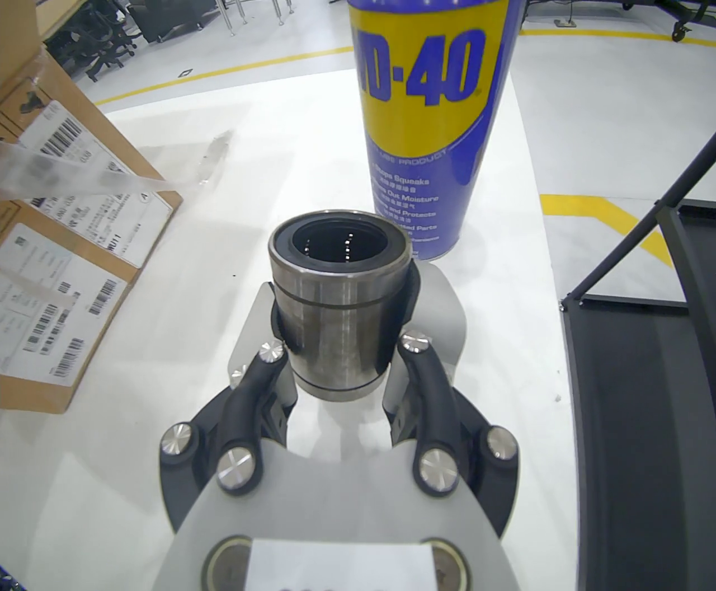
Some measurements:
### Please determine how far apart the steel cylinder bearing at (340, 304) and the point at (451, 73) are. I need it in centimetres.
9.3cm or so.

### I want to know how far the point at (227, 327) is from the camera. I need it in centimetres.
It's roughly 21.4cm from the lens.

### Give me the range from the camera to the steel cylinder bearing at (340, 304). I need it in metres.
The steel cylinder bearing at (340, 304) sits about 0.089m away.

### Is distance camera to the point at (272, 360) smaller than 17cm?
Yes.

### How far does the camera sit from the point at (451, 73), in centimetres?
9.2cm, roughly.

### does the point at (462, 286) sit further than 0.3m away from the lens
No.

